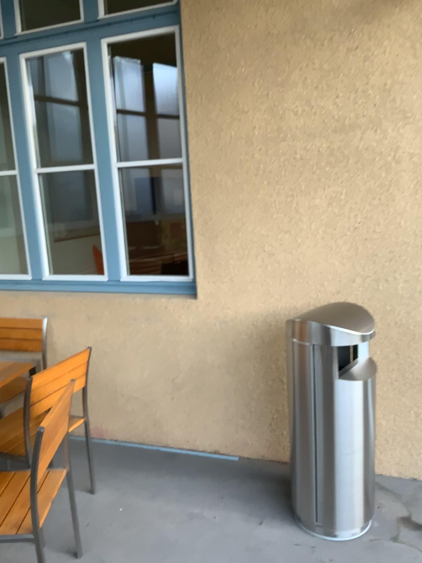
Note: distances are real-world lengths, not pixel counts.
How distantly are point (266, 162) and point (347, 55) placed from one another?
65cm

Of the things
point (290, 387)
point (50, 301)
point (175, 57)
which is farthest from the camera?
point (50, 301)

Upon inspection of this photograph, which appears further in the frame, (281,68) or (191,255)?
(191,255)

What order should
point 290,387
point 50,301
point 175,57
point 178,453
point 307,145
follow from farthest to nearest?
1. point 50,301
2. point 178,453
3. point 175,57
4. point 307,145
5. point 290,387

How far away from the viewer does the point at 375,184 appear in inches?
94.0

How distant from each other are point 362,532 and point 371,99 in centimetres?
209

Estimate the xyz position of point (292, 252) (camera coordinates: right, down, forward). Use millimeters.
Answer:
(453, -123, 2596)

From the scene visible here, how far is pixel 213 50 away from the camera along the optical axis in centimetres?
254

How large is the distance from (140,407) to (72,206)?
244 centimetres

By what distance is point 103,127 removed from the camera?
2990 millimetres

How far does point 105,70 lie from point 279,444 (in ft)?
8.31

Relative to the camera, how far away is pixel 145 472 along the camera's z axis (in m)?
2.80

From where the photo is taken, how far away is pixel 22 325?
3264 millimetres

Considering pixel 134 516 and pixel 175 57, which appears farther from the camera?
pixel 175 57

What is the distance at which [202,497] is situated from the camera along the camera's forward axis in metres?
2.54

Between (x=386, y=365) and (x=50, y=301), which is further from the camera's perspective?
(x=50, y=301)

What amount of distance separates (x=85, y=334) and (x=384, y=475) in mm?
2001

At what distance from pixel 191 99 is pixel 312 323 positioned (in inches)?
56.8

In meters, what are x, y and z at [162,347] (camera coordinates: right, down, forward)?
(-0.30, 0.45, 2.96)

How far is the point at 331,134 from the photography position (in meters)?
2.42

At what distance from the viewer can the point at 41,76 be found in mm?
4441

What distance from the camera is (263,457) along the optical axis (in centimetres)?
287

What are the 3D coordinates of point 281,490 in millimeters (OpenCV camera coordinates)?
(388, 1170, 2566)
